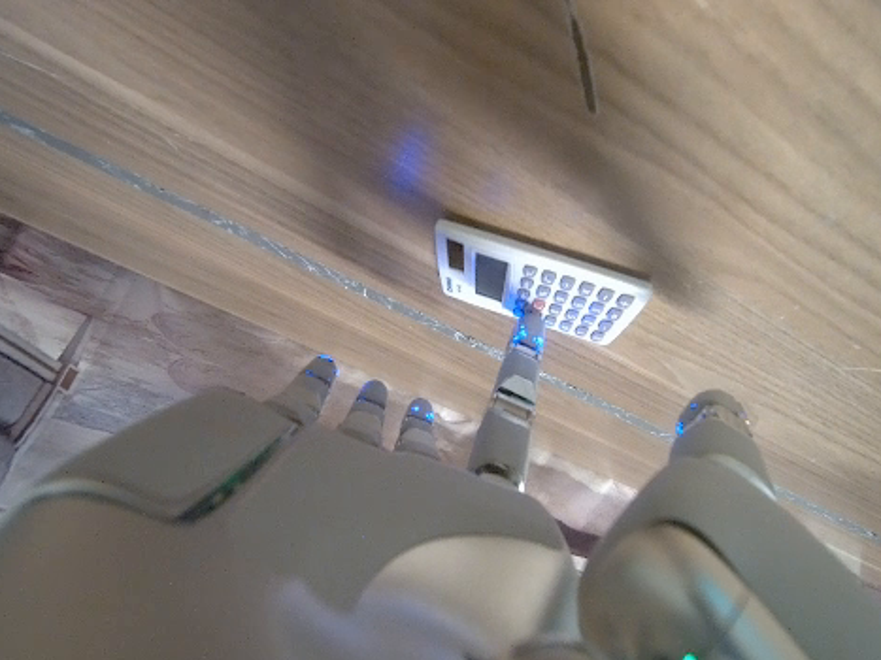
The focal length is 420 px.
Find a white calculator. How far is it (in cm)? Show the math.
Pixel: (504, 274)
Edge pixels: (436, 254), (634, 317)
Apparent size = √((634 − 436)² + (317 − 254)²) = 208 px
Real size ≈ 8.6 cm
Distance = focal length × real size ÷ apparent size = 420 × 8.6 ÷ 208 = 17.4 cm
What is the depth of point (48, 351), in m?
0.420
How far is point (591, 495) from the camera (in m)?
0.609
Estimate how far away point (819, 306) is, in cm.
14.3
